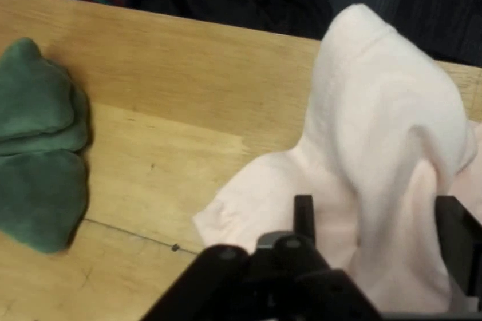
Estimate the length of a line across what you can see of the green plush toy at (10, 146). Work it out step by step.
Physical size: about 11.8 cm
Edges: (5, 233), (17, 41)
Size in pixels = sqrt((17 - 5)^2 + (233 - 41)^2) = 192 px
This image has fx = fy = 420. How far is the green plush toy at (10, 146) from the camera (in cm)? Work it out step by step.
Depth = focal length * physical size / size in pixels = 420 * 11.8 / 192 = 25.8 cm
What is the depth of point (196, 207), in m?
0.260
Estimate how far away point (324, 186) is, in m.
0.192
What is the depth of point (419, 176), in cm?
17.1
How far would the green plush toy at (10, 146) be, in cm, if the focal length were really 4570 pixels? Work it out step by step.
Depth = focal length * physical size / size in pixels = 4570 * 11.8 / 192 = 280.9 cm
